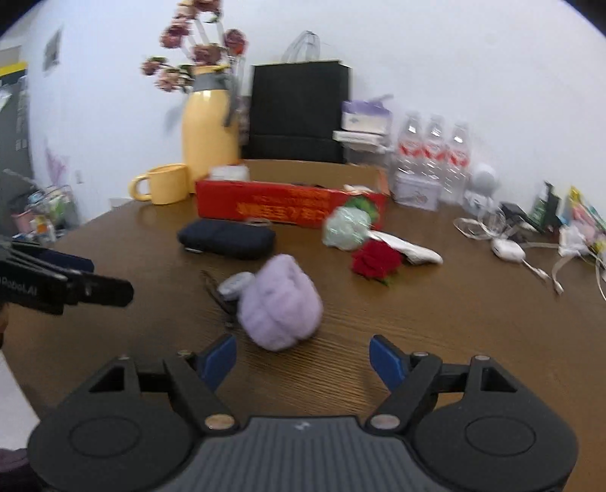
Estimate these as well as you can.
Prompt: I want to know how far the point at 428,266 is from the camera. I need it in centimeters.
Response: 35.4

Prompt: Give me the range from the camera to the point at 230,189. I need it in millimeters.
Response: 433

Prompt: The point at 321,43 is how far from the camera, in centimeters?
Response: 56.5

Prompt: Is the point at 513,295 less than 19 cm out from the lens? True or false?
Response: False

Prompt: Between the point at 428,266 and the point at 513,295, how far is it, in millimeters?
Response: 130

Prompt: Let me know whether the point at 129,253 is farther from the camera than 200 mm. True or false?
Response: True

